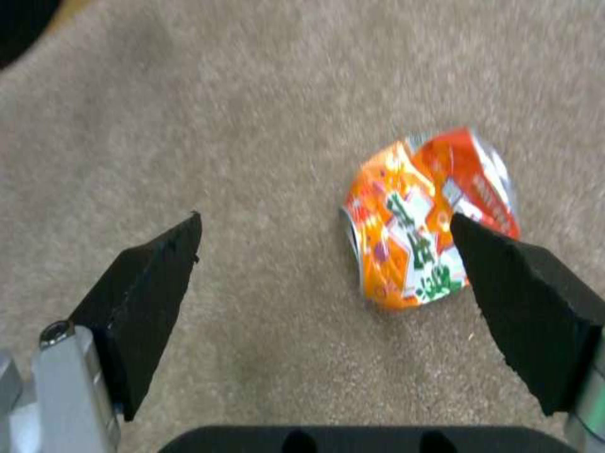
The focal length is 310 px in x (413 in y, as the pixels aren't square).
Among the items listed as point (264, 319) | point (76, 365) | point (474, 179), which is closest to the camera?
point (76, 365)

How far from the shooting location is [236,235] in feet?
0.876

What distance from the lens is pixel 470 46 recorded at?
26.0cm

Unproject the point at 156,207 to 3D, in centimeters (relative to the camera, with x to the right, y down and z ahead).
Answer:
(-14.4, -1.3, 30.0)

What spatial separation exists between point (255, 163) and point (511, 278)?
22.7cm

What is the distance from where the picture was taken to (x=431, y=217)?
0.618ft

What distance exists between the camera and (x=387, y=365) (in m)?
0.206

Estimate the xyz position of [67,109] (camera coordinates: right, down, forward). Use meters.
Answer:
(-0.291, -0.107, 0.376)

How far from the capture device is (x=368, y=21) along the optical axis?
29.8 cm

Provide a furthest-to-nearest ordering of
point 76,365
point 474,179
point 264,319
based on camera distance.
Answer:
point 264,319 → point 474,179 → point 76,365

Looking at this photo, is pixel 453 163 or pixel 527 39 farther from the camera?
pixel 527 39

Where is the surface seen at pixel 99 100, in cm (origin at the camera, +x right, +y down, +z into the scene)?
(-24.5, -11.3, 36.7)

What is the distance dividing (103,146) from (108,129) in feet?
0.059

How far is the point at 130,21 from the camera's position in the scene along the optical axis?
0.398 meters

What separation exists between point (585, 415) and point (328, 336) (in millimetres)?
162

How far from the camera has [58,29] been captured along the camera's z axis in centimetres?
42.8

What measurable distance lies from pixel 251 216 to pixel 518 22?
25.6 cm

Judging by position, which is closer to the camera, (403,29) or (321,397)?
(321,397)

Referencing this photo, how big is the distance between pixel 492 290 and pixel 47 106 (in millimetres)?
501

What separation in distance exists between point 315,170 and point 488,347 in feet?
0.523

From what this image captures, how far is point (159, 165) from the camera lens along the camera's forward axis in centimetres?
31.4

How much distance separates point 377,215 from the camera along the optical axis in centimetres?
19.7
